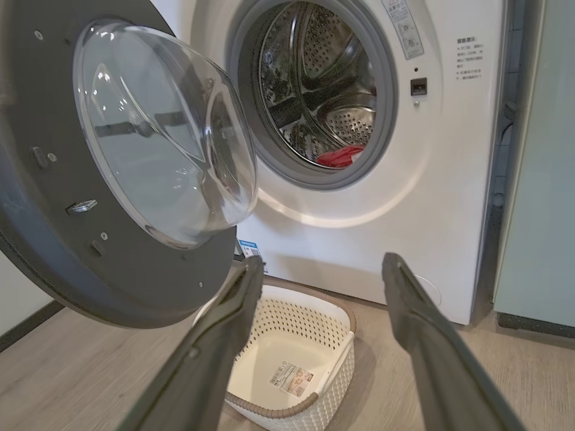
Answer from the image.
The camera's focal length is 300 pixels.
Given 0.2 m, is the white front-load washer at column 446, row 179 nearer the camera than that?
No
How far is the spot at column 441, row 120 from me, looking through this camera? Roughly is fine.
I'd estimate 0.39 m.
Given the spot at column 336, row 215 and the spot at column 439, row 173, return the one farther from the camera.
I'd go with the spot at column 336, row 215.
